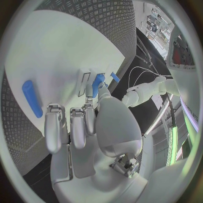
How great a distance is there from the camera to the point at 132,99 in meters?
0.33

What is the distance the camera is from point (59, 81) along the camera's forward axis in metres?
0.08

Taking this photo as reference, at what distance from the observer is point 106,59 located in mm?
153

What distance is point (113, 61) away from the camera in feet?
0.64

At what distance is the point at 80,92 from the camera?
13.2 centimetres

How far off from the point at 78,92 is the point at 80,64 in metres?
0.06

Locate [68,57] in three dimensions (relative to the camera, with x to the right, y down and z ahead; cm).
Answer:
(-4.7, -5.4, 7.0)

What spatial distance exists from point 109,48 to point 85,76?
96 mm

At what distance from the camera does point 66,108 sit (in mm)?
145

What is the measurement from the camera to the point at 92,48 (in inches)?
3.63

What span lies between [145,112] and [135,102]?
82.9 centimetres

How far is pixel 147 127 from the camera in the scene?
84.7 cm

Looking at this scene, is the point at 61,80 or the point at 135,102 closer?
the point at 61,80

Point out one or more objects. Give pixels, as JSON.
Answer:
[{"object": "blue cylinder", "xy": [32, 98]}]

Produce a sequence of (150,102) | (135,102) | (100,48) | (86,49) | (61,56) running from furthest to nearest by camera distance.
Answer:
(150,102) → (135,102) → (100,48) → (86,49) → (61,56)

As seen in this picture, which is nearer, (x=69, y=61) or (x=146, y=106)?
(x=69, y=61)

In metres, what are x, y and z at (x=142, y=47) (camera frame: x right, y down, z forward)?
(0.450, -0.445, 0.384)
